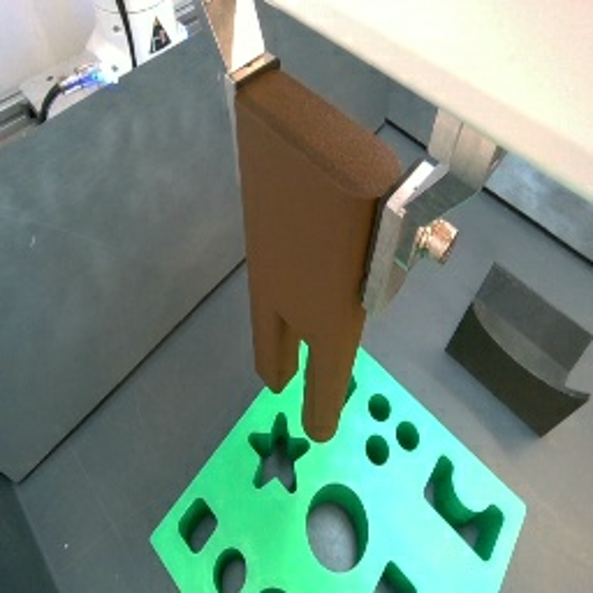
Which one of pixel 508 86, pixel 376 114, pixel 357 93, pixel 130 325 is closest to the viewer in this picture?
pixel 508 86

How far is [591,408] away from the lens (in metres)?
0.406

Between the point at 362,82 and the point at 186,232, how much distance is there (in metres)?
0.359

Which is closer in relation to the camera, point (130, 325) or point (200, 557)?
point (200, 557)

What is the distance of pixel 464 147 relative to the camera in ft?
0.306

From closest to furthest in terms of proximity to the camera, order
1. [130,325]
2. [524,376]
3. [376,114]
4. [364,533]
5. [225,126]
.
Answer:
[364,533] < [524,376] < [130,325] < [225,126] < [376,114]

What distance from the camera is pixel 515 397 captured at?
390mm

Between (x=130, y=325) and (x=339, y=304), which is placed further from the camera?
(x=130, y=325)

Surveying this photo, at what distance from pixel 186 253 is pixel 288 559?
0.916 ft

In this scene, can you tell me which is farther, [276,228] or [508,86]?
[276,228]

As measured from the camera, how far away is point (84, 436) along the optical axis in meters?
0.384

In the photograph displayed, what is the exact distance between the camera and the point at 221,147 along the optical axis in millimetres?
460

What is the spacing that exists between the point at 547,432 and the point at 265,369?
0.328m

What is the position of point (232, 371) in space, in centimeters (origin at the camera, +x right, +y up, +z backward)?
(-6.6, -6.3, -42.1)

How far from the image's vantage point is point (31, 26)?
2.220ft

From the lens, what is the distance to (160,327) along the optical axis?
16.86 inches

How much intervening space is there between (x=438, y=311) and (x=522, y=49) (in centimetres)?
43.1

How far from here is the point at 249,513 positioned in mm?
308

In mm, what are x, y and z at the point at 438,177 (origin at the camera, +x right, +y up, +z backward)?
(43, 26, -104)

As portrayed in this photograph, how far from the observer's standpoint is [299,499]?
313 mm

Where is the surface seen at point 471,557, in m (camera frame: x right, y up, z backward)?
(0.149, -0.159, -0.295)

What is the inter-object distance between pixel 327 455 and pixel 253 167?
0.241 meters

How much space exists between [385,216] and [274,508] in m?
0.253
